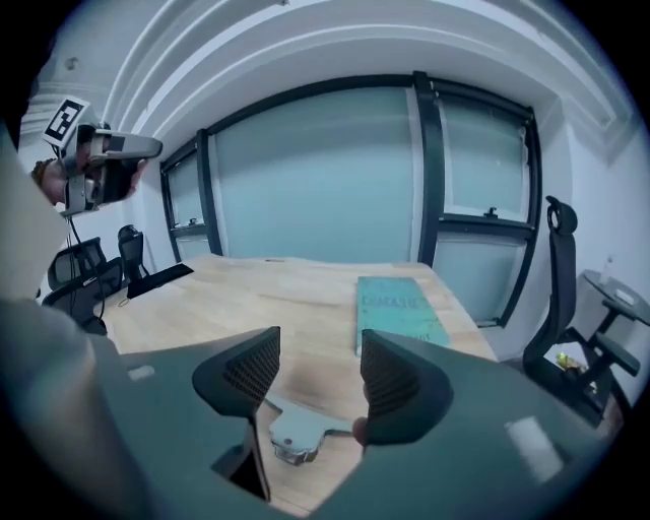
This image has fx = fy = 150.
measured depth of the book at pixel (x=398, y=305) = 30.8 cm
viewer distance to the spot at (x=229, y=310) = 36.4 cm
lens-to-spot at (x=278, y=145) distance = 85.9 cm
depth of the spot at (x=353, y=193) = 85.8 cm
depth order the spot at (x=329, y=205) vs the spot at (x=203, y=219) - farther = The spot at (x=203, y=219)
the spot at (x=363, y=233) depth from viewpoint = 92.0 cm
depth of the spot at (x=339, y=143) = 77.7 cm
